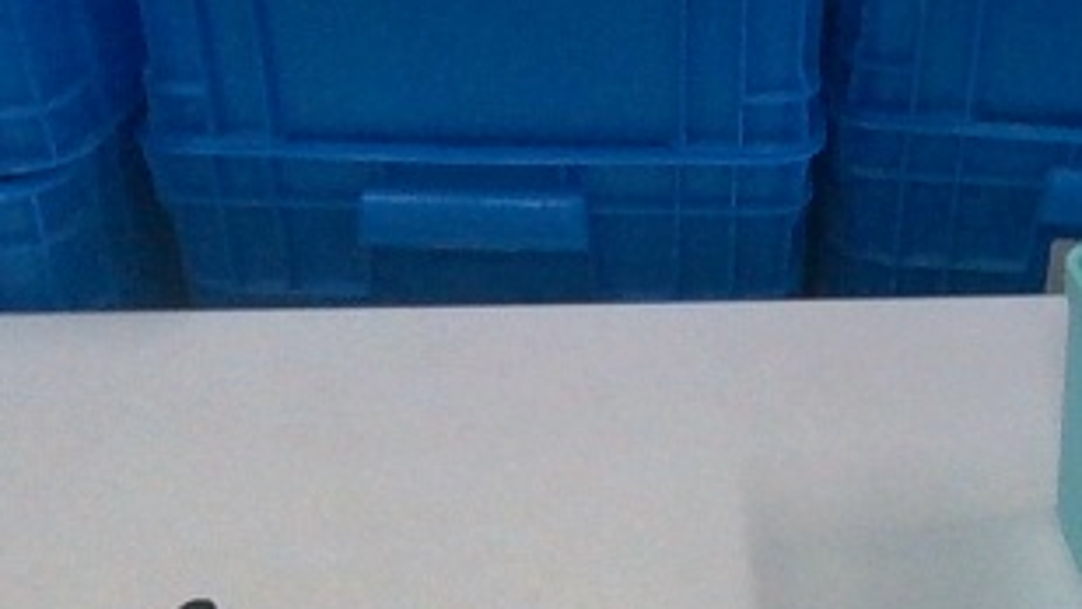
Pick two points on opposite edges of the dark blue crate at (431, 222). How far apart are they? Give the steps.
Real size ≈ 29.1 cm
Opposite edges: (172, 220), (802, 227)
Size in the image = √((802 - 172)² + (227 - 220)²) = 630 px
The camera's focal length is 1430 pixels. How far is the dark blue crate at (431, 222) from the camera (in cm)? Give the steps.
Depth = focal length × real size / size in the image = 1430 × 29.1 / 630 = 66.1 cm
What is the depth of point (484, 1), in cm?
59.8
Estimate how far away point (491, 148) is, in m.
0.634
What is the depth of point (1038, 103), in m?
0.662
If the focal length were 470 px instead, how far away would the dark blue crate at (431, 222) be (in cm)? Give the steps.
Depth = focal length × real size / size in the image = 470 × 29.1 / 630 = 21.7 cm
